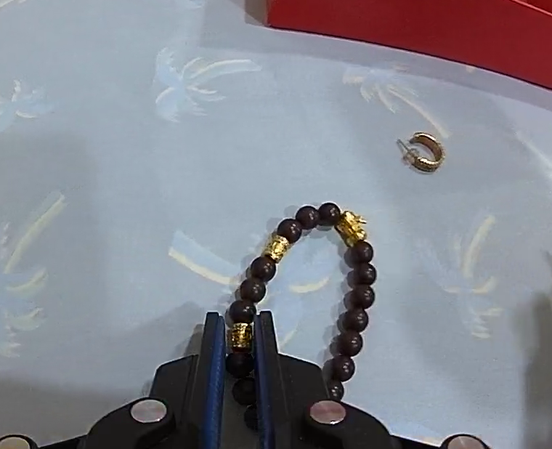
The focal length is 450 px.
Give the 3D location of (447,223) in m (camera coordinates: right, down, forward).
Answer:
(0.067, 0.000, 0.166)

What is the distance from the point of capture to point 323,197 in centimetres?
16.0

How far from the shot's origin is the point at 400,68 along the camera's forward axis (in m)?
0.209

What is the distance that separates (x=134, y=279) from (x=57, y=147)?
0.061 metres

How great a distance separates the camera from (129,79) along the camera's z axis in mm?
172

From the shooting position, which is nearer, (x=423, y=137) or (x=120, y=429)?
(x=120, y=429)

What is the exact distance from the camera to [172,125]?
0.164 metres

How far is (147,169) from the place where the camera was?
15.2cm

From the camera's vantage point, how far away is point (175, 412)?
0.082 meters

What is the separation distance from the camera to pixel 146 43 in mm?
186

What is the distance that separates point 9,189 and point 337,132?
128 mm

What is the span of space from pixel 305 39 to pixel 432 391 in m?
0.167

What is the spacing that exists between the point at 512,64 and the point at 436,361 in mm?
184

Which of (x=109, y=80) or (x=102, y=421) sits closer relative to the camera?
(x=102, y=421)

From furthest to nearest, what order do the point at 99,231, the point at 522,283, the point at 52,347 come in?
the point at 522,283 → the point at 99,231 → the point at 52,347

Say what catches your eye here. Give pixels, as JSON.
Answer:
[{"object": "gold hoop earring", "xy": [423, 153]}]

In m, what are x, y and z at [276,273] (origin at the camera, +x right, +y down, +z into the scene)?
(0.000, 0.016, 0.142)

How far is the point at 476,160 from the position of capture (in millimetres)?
187
